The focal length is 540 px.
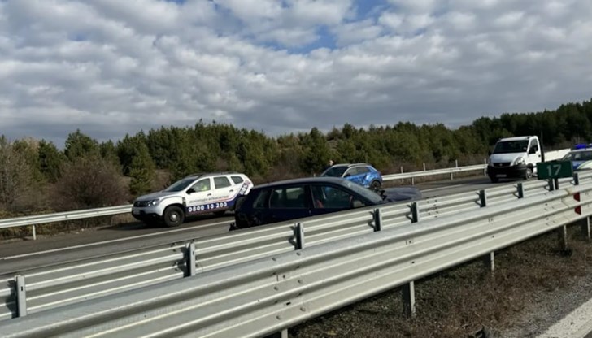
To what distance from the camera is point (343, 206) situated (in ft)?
28.6

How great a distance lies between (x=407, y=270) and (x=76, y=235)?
15481mm

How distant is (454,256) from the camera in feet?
19.3

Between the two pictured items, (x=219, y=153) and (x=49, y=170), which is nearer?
(x=49, y=170)

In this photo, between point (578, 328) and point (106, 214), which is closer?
point (578, 328)

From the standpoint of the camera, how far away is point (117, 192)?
24.6 metres

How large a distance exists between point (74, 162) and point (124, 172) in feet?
65.8

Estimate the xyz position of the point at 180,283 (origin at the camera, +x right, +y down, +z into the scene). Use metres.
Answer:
(-0.74, 0.73, 3.42)

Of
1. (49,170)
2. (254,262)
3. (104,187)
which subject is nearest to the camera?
(254,262)

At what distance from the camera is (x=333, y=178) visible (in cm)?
929

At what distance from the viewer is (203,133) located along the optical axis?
183 ft

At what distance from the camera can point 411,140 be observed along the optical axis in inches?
2397

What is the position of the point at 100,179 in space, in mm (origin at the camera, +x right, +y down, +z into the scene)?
(-8883, 499, 24344)

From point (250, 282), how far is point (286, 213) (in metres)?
5.22

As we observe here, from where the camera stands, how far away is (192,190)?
1962 cm

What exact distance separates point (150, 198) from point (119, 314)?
16.5 meters

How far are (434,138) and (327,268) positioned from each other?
220 ft

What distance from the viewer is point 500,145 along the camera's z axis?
2878 cm

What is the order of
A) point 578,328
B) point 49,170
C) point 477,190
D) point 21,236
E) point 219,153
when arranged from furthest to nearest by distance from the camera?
point 219,153
point 49,170
point 21,236
point 477,190
point 578,328

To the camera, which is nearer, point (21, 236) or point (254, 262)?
point (254, 262)

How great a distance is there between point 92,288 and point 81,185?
22331 millimetres

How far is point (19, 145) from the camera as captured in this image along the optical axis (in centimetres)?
4181

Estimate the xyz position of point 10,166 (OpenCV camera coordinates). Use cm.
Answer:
(-1672, -17, 3144)
